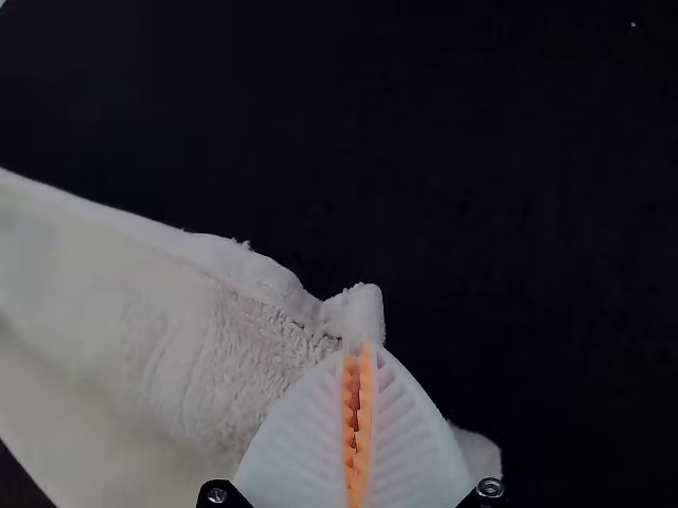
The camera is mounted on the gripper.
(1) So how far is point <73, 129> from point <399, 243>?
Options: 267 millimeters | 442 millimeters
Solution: 267 millimeters
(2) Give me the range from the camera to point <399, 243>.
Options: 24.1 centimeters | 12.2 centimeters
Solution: 24.1 centimeters
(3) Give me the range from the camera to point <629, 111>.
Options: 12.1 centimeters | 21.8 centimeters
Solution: 21.8 centimeters
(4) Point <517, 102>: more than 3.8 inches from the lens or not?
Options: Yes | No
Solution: Yes
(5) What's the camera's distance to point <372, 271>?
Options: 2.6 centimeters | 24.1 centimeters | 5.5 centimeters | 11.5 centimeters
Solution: 24.1 centimeters
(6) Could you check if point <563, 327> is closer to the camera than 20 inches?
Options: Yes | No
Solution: Yes
